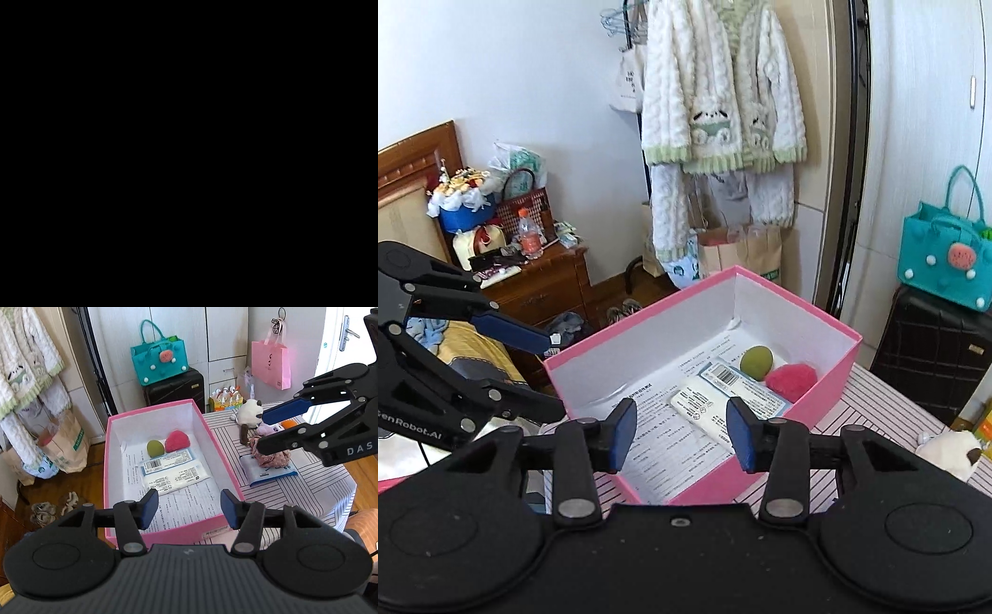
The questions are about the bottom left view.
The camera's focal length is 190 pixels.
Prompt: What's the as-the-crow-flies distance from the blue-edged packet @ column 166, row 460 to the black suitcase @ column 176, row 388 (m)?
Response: 0.709 meters

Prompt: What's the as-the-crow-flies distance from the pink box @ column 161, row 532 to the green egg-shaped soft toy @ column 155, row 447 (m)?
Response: 0.245 meters

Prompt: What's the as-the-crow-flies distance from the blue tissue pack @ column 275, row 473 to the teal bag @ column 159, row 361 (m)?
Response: 0.822 meters

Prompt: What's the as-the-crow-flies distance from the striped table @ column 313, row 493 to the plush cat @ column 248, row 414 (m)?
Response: 0.262 meters

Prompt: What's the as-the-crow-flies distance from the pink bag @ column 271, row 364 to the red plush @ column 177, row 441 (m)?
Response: 0.903 meters

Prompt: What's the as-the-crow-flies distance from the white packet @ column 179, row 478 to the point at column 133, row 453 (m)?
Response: 0.155 meters

